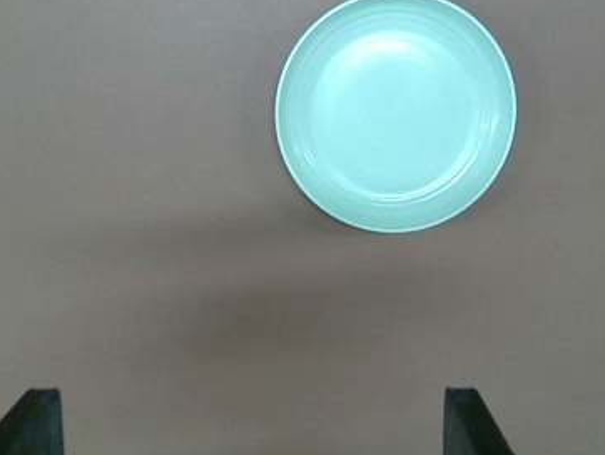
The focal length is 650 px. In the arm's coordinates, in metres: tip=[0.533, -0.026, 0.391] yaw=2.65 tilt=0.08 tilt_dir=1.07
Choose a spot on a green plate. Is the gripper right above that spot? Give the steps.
Green plate: pixel (396, 101)
Where the gripper would land: (283, 159)
Gap right in the image ≈ 0.095 m
Gap up in the image ≈ 0.044 m
Image right, in the arm's axes = (cos(yaw), sin(yaw)) = (cos(2.65), sin(2.65)) = (-0.882, 0.472)
Image up, in the arm's axes = (-sin(yaw), cos(yaw)) = (-0.472, -0.882)
Move = gap right * image right + gap up * image up = 0.095 * (-0.882, 0.472) + 0.044 * (-0.472, -0.882) = (-0.105, 0.006) m
Goal = tip + move = (0.533, -0.026) + (-0.105, 0.006) = (0.428, -0.020) m
Length of the move = sqrt((-0.105)^2 + 0.006^2) = 0.105 m
Lined up (within 0.02 m)? 0.105 >= 0.02, so no
